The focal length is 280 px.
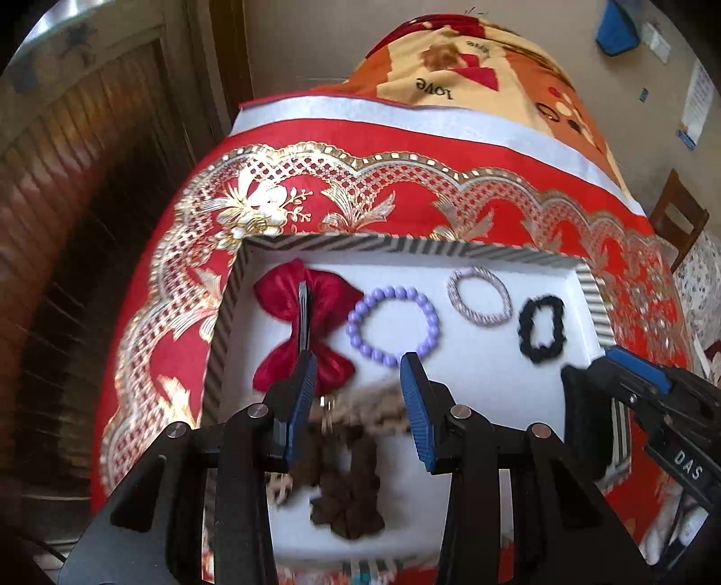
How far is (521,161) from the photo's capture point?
0.875 ft

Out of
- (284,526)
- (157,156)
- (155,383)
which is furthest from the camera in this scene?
(157,156)

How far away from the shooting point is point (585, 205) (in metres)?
0.273

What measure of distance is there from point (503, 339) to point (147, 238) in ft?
1.639

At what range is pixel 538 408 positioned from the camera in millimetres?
177

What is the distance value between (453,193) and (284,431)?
0.862 ft

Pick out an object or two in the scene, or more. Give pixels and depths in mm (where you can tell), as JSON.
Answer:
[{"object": "patterned blanket", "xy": [473, 67]}, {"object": "black scrunchie", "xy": [541, 328], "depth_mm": 212}, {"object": "wooden chair", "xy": [681, 216]}, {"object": "wooden door", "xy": [66, 180]}, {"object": "purple bead bracelet", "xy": [392, 324]}, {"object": "brown leopard-print scrunchie", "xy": [349, 473], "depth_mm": 140}]

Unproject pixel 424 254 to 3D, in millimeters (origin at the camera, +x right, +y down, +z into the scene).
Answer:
(55, -33, 219)

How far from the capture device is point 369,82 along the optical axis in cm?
29.9

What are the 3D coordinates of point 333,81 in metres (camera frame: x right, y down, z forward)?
(-0.053, -0.486, 0.495)

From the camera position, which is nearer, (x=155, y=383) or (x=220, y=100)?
(x=155, y=383)

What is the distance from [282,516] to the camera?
0.436 ft

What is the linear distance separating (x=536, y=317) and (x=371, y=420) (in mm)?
177

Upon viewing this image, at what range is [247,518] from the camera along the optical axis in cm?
4.1

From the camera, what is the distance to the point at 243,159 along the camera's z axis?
0.865 feet

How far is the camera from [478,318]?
208 millimetres

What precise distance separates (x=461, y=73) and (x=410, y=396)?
16.39 inches

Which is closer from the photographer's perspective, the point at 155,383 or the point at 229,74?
the point at 155,383
